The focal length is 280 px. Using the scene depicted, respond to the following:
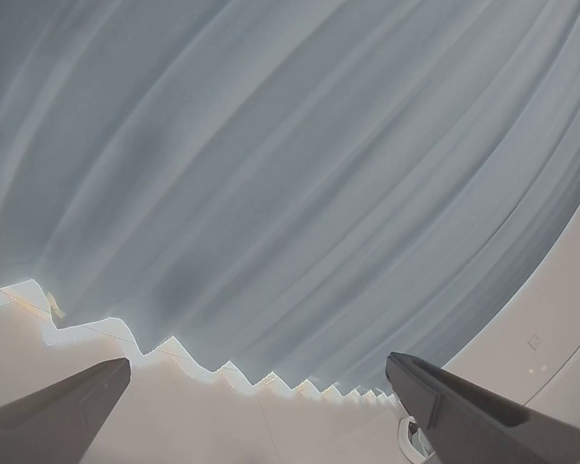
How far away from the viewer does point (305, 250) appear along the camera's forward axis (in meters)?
0.641

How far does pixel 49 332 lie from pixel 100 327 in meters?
0.136

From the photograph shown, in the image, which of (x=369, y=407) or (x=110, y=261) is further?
(x=369, y=407)

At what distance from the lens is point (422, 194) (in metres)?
0.660

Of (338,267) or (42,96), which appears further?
(338,267)

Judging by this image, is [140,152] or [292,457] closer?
[140,152]

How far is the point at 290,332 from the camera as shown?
30.78 inches

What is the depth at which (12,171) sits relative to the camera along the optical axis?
0.259 meters

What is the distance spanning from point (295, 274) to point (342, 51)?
477 mm

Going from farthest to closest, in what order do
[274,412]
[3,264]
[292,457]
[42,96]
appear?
[274,412], [292,457], [3,264], [42,96]

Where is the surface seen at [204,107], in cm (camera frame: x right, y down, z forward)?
(-11.7, -17.6, 35.6)

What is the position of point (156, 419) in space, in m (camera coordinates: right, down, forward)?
(-0.288, 0.429, 0.504)

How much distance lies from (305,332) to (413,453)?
3.646 feet

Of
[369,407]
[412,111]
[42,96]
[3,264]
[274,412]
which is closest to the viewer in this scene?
[42,96]

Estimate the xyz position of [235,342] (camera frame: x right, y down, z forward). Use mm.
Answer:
(-141, 295, 695)

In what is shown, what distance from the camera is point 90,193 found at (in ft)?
1.316

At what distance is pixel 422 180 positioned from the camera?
24.75 inches

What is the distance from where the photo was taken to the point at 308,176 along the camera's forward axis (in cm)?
49.8

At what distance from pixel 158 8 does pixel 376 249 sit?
2.243 ft

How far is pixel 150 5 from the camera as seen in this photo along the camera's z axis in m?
0.260

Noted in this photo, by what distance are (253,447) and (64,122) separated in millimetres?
857

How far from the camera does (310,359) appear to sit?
0.928 metres

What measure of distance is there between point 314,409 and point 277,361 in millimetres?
380
